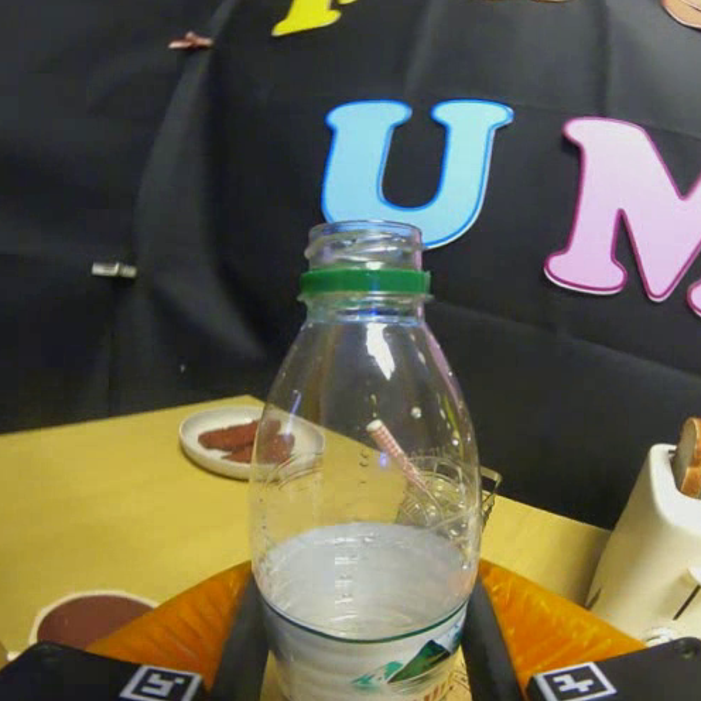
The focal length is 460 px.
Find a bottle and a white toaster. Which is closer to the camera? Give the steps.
Bottle: pixel (366, 523), depth ≈ 9.3 cm
White toaster: pixel (693, 549), depth ≈ 23.4 cm
Compare the depths: 9.3 < 23.4
Closer: bottle
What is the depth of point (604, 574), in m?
0.34
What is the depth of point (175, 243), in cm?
96.8
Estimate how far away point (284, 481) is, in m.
0.10
